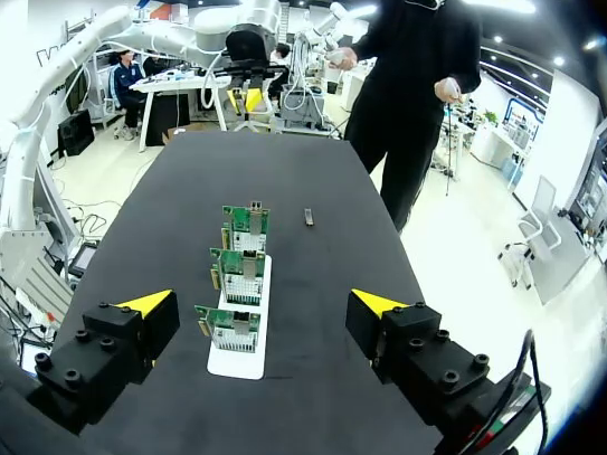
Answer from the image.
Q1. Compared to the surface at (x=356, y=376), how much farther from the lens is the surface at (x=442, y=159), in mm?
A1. 2443

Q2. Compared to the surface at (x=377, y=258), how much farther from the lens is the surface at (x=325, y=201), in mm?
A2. 109

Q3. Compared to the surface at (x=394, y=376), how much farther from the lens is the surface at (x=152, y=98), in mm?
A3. 1704

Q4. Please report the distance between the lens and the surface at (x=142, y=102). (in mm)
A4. 1840

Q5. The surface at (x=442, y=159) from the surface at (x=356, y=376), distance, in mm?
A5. 3252

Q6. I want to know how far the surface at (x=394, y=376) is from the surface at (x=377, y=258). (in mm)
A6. 420

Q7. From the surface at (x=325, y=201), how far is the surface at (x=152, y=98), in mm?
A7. 2315

